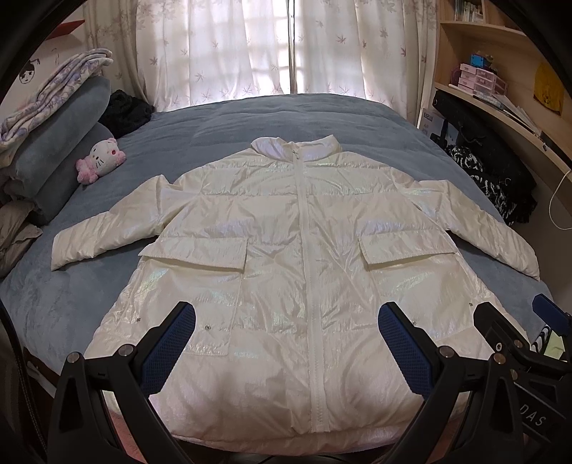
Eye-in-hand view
Please determine how far apart the spot at pixel (203, 273) and the spot at pixel (248, 299) are. Measure in cm. Digits only. Answer: 8.0
Camera-to-spot at pixel (389, 231) range? Measure in cm. Digits only. Answer: 34.5
how far the spot at pixel (338, 75) from the spot at pixel (358, 99)
Measure in cm. Digits only. Answer: 22.5
Estimate depth: the spot at pixel (248, 299). Measure in cm. Digits only. Answer: 26.8
